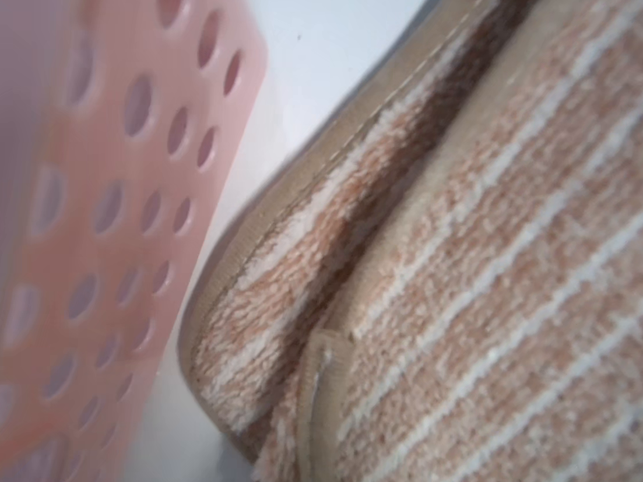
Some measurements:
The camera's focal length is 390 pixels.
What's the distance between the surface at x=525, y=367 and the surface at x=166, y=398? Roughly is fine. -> Looks like 9 cm.
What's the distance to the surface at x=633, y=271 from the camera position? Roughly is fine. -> Looks like 9 cm.
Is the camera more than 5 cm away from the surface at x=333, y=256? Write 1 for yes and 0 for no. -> 1
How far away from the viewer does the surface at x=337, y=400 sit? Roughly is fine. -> The depth is 10 cm.
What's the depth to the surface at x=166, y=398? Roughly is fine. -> I'd say 11 cm.
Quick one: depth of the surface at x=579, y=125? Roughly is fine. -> About 9 cm.
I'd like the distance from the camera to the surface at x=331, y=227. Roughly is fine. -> Depth: 10 cm.
